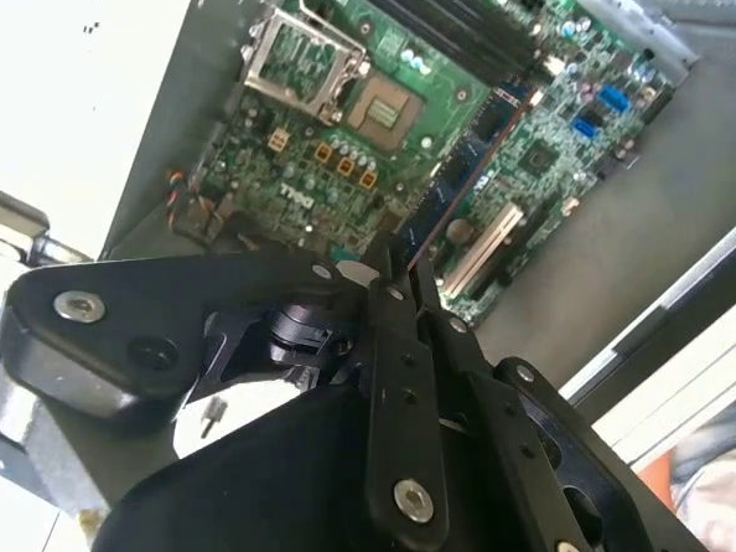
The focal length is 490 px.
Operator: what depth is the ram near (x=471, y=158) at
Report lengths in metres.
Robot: 0.137
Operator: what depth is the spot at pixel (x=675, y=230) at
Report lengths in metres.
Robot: 0.269
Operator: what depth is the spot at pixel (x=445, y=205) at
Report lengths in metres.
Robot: 0.142
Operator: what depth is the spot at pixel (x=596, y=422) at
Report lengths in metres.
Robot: 0.254
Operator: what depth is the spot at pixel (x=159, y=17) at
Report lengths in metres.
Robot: 0.179
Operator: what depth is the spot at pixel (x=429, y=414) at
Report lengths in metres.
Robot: 0.080
